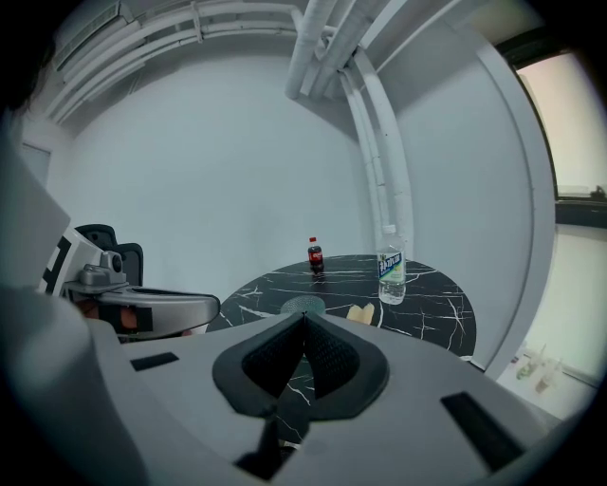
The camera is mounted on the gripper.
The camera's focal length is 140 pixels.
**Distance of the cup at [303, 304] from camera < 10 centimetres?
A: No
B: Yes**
A: No

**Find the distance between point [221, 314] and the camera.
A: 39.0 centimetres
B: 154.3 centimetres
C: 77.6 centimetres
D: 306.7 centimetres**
A: 39.0 centimetres

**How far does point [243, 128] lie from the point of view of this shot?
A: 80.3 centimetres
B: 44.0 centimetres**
A: 80.3 centimetres

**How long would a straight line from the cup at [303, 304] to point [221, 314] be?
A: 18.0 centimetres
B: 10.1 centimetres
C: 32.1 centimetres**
C: 32.1 centimetres

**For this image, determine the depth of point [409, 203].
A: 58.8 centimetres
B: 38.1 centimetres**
A: 58.8 centimetres

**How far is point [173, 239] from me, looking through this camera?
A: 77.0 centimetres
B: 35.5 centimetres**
A: 77.0 centimetres

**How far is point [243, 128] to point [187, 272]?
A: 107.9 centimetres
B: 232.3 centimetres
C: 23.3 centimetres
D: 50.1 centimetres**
A: 107.9 centimetres

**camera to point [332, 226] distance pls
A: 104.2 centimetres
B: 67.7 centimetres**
A: 104.2 centimetres

